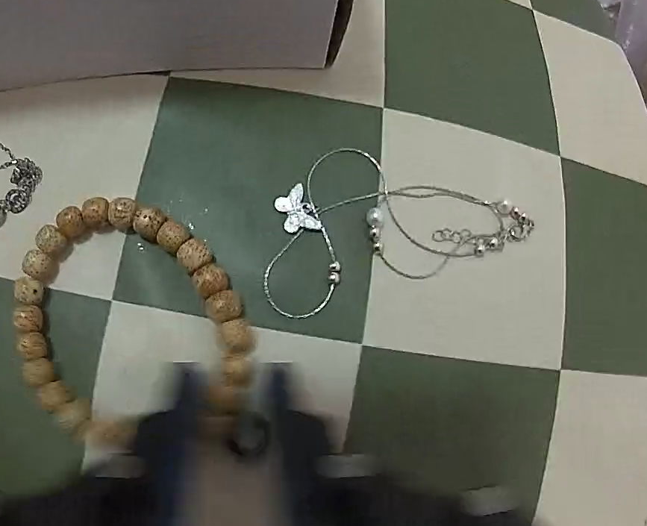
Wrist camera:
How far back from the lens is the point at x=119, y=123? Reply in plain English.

The range from the camera to the point at x=119, y=123 is 14.1cm.

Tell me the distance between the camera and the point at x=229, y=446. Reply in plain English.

The distance between the lens and the point at x=229, y=446 is 12.5cm.

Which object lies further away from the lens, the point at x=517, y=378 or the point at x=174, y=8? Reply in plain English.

Of the two, the point at x=517, y=378 and the point at x=174, y=8, the farther is the point at x=517, y=378.

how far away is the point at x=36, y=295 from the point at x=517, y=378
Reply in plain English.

The point at x=517, y=378 and the point at x=36, y=295 sit about 15.8cm from each other.

